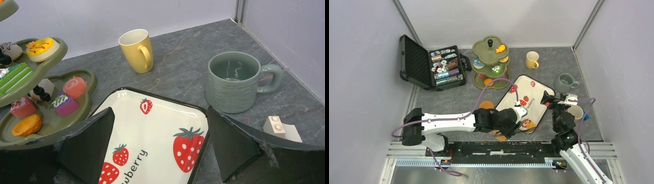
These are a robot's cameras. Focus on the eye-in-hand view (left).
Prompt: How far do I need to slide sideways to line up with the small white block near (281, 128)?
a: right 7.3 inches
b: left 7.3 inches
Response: a

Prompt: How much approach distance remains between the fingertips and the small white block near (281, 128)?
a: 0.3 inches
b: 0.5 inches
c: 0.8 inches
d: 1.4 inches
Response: d

